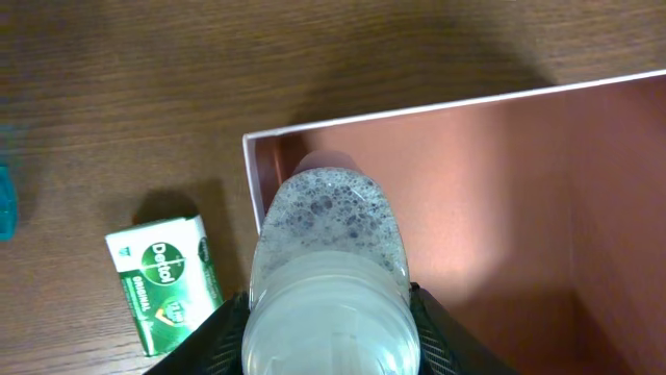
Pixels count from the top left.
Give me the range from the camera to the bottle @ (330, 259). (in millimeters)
About 82 mm
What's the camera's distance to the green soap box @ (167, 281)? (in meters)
About 0.212 m
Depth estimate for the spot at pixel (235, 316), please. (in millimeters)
About 78 mm
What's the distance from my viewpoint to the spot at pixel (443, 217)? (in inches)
About 9.1 in
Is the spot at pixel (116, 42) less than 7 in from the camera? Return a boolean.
False
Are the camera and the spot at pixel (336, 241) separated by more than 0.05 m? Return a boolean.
True
